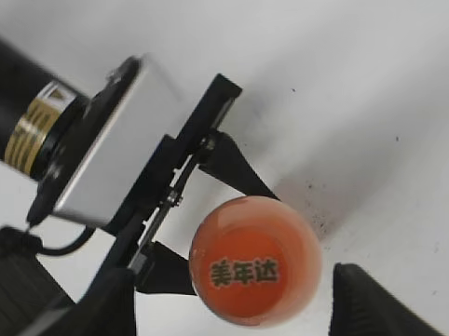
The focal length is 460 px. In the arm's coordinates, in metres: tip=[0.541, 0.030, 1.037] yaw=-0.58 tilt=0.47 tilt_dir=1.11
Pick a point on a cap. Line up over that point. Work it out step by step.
Cap: pixel (255, 262)
Where the gripper would land: (238, 287)
Offset right in the image ≈ 0.005 m
Offset up in the image ≈ 0.008 m
Image right, in the arm's axes = (cos(yaw), sin(yaw)) = (cos(-0.58), sin(-0.58)) = (0.836, -0.548)
Image up, in the arm's axes = (-sin(yaw), cos(yaw)) = (0.548, 0.836)
Move = offset right × image right + offset up × image up = 0.005 × (0.836, -0.548) + 0.008 × (0.548, 0.836) = (0.009, 0.004) m
Goal = tip + move = (0.541, 0.030) + (0.009, 0.004) = (0.550, 0.034) m
Distance to move = √(0.009² + 0.004²) = 0.010 m
Lined up before the move (within 0.02 m)? 0.010 < 0.02, so yes
